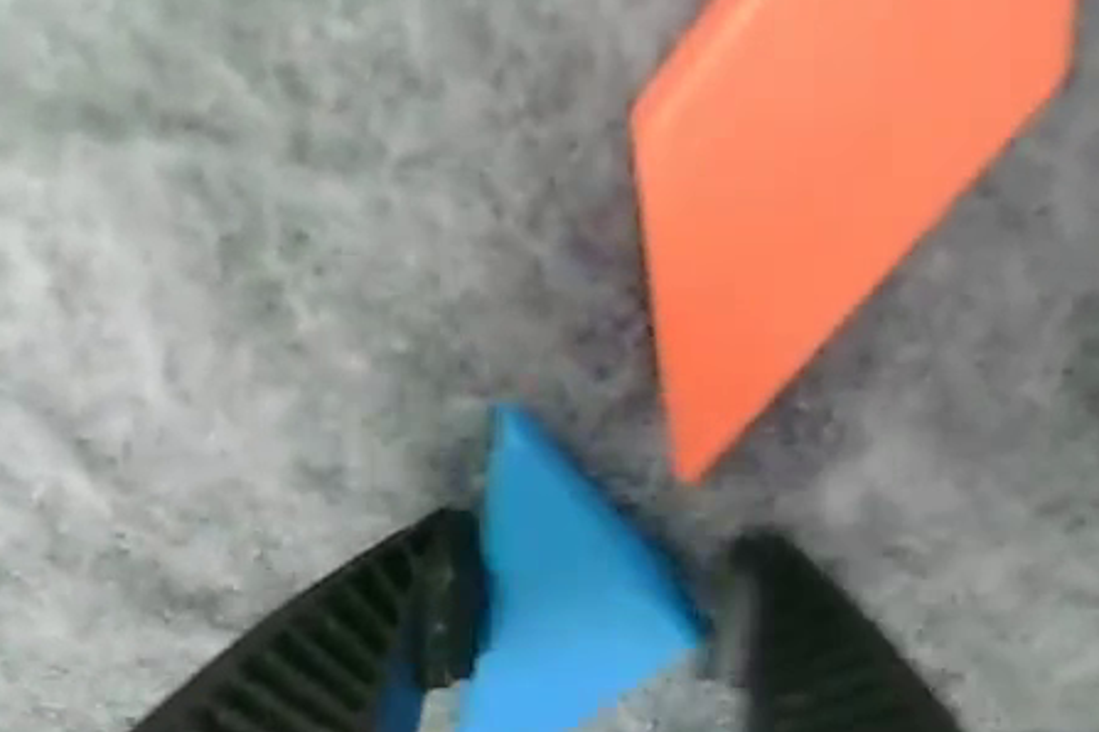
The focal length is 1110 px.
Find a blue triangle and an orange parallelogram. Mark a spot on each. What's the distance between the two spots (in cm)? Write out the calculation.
Blue triangle: at (564, 632), depth ≈ 11.5 cm
Orange parallelogram: at (859, 106), depth ≈ 8.9 cm
Offset across the image ≈ 5.4 cm
Depth offset = 11.5 − 8.9 = 2.6 cm
Straight-line distance = √(offset across the image² + depth offset²) = √(5.4² + 2.6²) = 6.0 cm
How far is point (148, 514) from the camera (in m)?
0.119
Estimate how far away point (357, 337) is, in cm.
10.8
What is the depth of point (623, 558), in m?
0.111
